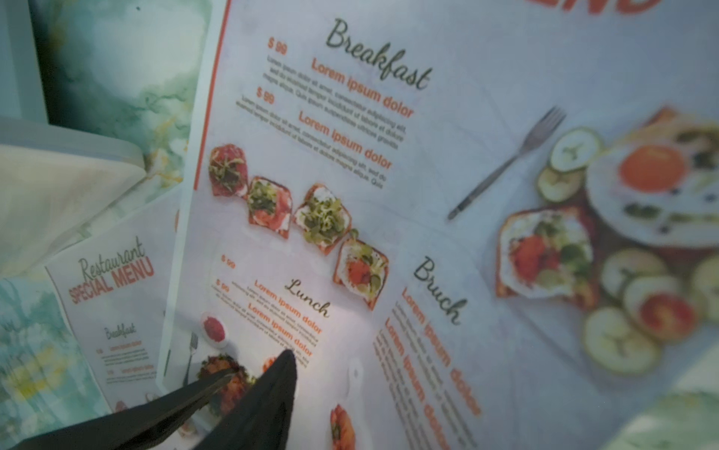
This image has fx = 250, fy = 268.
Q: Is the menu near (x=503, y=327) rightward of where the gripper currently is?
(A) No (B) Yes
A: (B) Yes
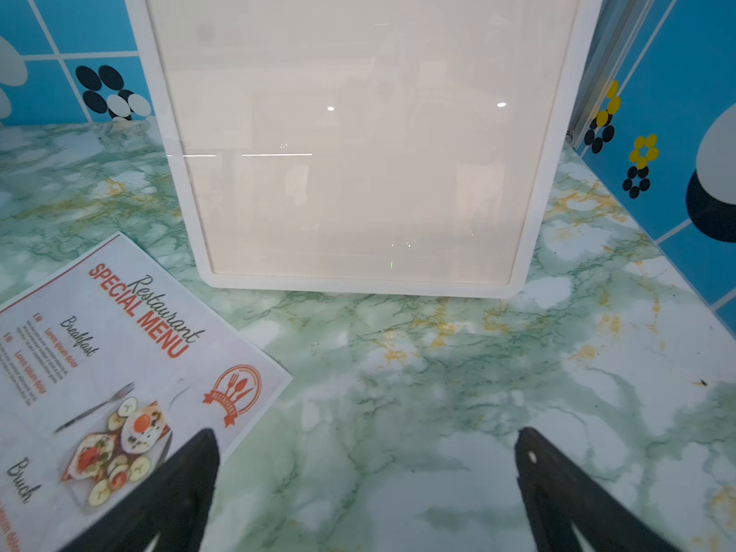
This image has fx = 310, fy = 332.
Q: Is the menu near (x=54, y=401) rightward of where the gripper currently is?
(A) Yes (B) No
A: (B) No
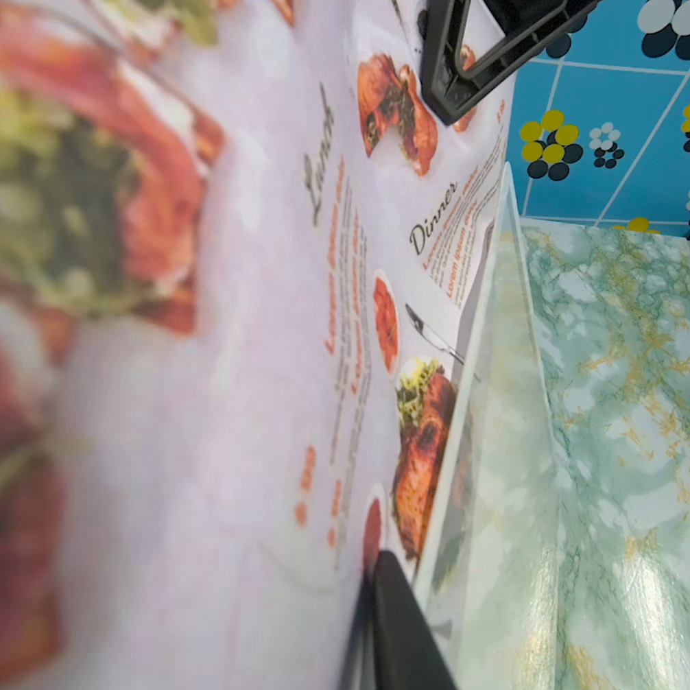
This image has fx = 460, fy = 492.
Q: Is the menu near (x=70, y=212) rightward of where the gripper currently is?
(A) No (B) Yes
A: (A) No
